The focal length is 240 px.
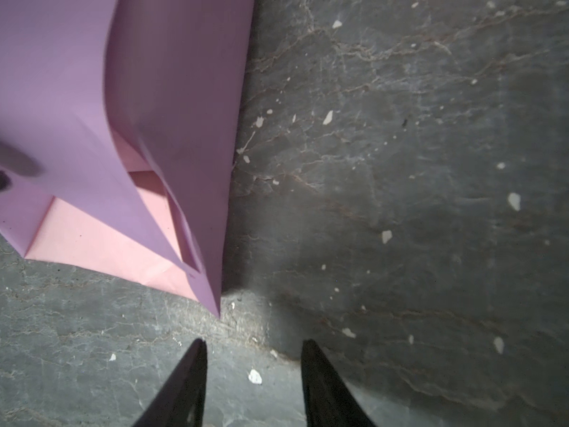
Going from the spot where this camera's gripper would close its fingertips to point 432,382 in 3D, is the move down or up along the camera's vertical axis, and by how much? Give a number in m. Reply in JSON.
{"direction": "down", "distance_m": 0.020}

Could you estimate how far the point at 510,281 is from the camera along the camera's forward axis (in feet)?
0.371

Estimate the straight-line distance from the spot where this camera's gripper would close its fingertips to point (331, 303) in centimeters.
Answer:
4.8

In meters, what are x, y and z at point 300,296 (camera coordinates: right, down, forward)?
(0.007, 0.041, 0.126)

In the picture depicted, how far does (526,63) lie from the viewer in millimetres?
114

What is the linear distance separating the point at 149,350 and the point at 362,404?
0.124m

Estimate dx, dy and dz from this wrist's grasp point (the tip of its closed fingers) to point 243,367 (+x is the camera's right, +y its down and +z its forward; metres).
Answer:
(-0.010, 0.029, 0.037)

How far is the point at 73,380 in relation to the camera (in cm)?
15.1

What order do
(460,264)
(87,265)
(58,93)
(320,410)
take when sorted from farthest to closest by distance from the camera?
(87,265)
(460,264)
(320,410)
(58,93)

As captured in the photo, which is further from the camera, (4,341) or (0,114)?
(4,341)

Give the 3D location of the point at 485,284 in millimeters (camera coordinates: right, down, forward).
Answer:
(85, 29, 114)

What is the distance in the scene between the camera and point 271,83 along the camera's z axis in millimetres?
132

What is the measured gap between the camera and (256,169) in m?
0.132

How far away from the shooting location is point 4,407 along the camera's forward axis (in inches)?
6.38

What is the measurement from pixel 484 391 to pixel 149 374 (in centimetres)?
17.3

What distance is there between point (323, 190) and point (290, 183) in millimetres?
18

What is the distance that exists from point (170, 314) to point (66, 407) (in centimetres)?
11.2

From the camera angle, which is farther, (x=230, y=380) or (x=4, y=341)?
(x=4, y=341)

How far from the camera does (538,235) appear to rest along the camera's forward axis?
0.367ft

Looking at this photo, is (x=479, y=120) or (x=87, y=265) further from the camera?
(x=87, y=265)

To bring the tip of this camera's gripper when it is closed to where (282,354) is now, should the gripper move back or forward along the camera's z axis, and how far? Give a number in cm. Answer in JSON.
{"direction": "forward", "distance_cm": 3.4}

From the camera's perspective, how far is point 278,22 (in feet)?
0.434

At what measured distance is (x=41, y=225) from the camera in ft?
0.514

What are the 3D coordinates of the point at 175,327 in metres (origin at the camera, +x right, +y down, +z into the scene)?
(-0.067, 0.065, 0.138)

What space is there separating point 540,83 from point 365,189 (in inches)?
3.04

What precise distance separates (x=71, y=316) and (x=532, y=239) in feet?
0.860

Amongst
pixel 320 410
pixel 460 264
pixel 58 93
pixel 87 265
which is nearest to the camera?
pixel 58 93
